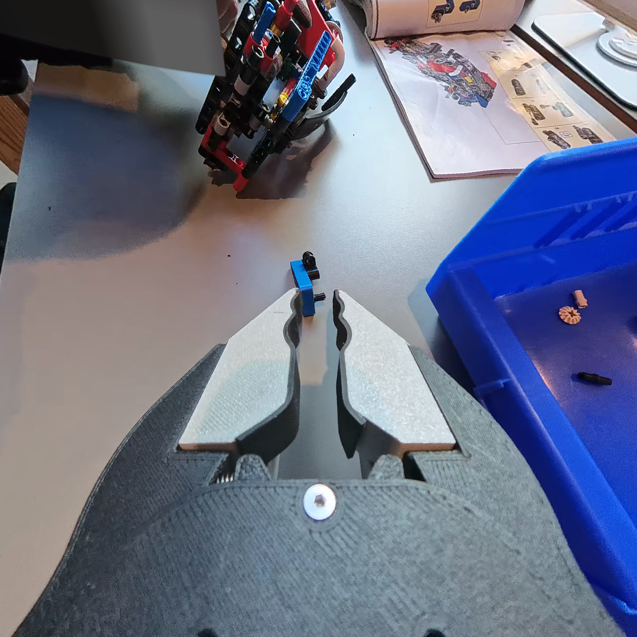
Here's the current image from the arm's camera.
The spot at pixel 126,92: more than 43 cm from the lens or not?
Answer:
No
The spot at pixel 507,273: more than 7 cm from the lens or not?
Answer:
Yes
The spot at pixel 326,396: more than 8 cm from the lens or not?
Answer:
Yes
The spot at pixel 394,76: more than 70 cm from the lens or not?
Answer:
No
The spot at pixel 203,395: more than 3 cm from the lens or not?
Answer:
Yes
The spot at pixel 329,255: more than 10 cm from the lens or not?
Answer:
Yes
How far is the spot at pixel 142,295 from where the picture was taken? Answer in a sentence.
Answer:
Seen from the camera, the spot at pixel 142,295 lies at a depth of 18.0 cm.
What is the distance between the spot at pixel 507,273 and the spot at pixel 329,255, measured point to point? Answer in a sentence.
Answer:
The distance separating the spot at pixel 507,273 and the spot at pixel 329,255 is roughly 11.4 cm.
